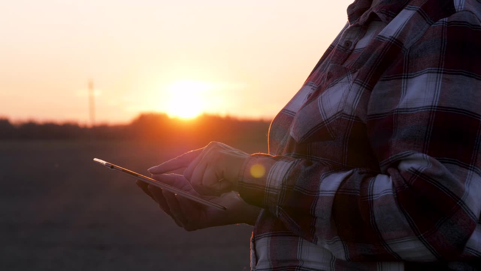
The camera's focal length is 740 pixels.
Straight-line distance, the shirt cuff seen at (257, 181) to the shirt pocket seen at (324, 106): 6 inches.
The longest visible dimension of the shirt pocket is 5 inches.
